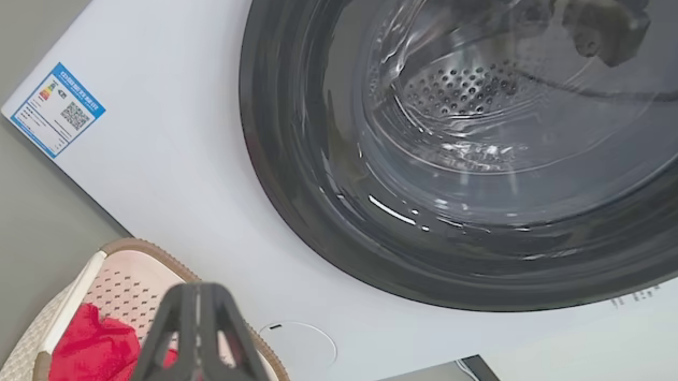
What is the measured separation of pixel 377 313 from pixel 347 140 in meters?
0.254

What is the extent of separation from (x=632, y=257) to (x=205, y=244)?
1.473 feet

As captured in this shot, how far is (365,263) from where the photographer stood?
23.97 inches

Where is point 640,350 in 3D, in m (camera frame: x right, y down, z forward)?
(0.689, 0.376, 1.384)

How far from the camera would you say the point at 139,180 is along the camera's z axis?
591mm

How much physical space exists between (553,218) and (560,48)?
17.1cm

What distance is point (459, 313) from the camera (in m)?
0.667

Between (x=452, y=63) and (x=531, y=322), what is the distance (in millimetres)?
325

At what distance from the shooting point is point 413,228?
59.3 centimetres

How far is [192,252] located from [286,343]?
200 millimetres

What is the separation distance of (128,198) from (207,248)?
0.119 m

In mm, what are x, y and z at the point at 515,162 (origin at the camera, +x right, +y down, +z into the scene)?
(170, -27, 583)

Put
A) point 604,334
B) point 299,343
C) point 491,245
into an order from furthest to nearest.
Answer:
point 604,334 → point 299,343 → point 491,245

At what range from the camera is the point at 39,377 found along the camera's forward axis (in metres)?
0.342

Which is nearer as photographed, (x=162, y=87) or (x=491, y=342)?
(x=162, y=87)

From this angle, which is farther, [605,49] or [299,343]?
[299,343]

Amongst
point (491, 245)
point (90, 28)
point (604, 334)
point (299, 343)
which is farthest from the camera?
point (604, 334)

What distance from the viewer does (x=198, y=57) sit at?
0.495 m

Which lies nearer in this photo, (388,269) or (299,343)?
(388,269)

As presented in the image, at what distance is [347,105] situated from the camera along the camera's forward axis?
1.712 ft

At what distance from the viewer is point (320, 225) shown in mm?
582

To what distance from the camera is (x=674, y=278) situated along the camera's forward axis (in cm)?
58.7

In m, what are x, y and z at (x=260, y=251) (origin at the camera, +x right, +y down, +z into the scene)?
(-0.095, 0.074, 0.640)
